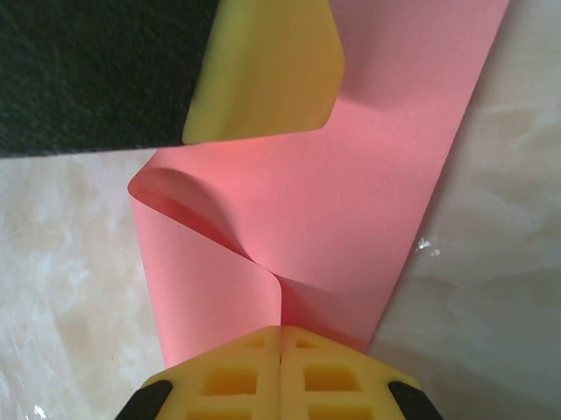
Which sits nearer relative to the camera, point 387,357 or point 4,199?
point 387,357

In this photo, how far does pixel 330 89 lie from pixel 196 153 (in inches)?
2.54

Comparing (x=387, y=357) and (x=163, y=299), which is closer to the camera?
(x=387, y=357)

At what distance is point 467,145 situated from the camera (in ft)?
0.260

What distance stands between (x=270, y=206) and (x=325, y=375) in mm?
50

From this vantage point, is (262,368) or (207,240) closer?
(262,368)

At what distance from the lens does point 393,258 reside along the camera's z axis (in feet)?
0.276

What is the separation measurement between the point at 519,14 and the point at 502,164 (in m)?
0.034

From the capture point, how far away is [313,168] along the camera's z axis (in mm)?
96

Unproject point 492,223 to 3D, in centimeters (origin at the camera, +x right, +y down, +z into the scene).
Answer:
(4.7, 0.2, 7.6)

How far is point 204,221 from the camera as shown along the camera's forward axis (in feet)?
0.377

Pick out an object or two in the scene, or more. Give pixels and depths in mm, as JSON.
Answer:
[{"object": "sheet", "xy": [367, 200], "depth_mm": 88}]

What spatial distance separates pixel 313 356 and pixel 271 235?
1.54 inches

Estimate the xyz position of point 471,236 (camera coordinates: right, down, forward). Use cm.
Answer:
(4.3, 0.5, 7.7)

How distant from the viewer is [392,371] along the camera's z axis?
66mm

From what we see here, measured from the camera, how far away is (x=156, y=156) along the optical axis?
129 millimetres

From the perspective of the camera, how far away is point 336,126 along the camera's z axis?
9.3 cm

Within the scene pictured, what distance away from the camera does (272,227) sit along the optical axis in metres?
0.102
